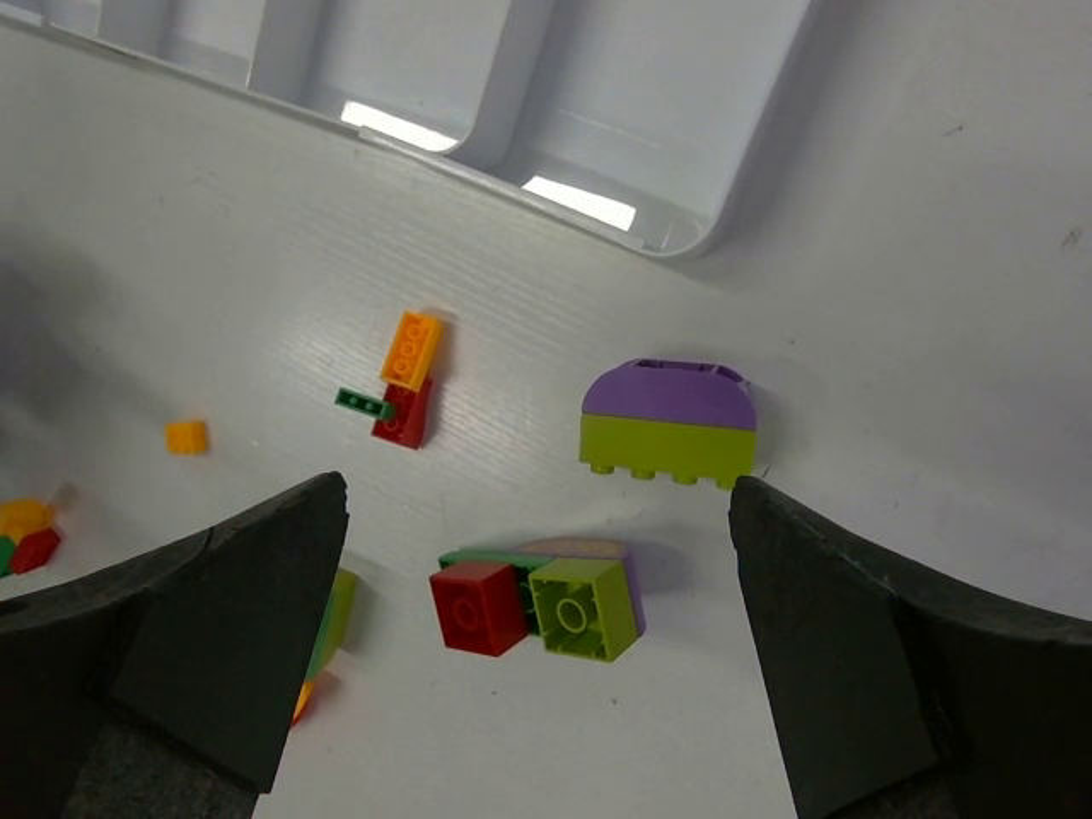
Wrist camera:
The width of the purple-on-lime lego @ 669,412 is 4.1 centimetres.
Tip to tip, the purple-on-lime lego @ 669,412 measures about 6.3 centimetres.
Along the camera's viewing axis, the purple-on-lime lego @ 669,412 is 24.3 centimetres out.
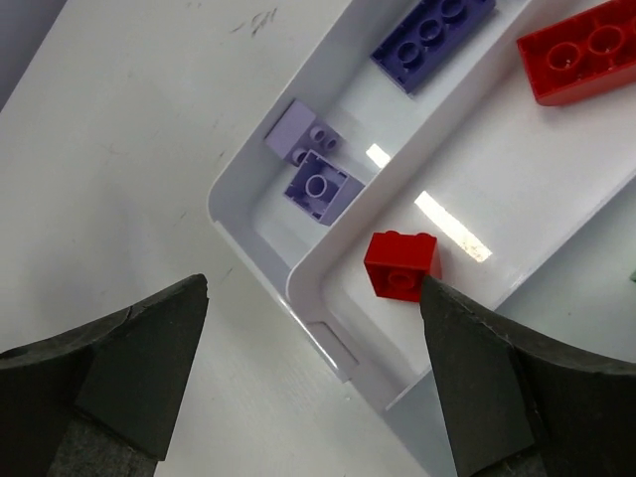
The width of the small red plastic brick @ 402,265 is 3.5 centimetres.
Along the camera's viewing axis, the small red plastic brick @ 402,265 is 18.0 centimetres out.
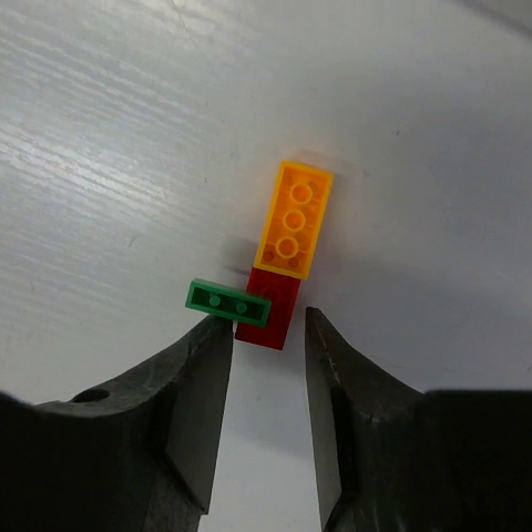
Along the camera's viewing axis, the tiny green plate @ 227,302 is 13.1 centimetres out.
